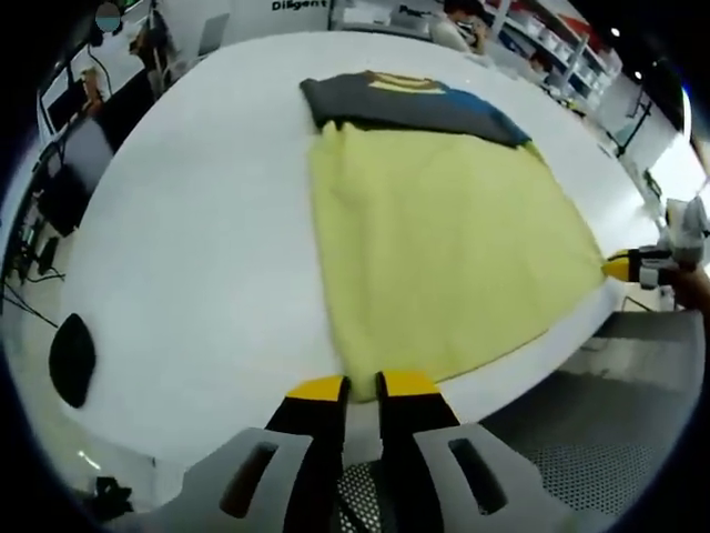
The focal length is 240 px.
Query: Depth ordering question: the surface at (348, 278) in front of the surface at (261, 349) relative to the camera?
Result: no
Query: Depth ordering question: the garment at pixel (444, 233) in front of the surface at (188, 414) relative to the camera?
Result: no
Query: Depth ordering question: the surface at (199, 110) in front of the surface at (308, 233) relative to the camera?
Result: no
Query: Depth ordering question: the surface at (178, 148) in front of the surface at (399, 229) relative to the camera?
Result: no
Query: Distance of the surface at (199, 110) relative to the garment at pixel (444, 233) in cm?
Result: 38.2
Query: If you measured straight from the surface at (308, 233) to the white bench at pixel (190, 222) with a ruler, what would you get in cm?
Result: 10.4
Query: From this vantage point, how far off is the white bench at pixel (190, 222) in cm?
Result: 15.4
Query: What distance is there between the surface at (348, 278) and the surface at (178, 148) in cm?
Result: 26.6
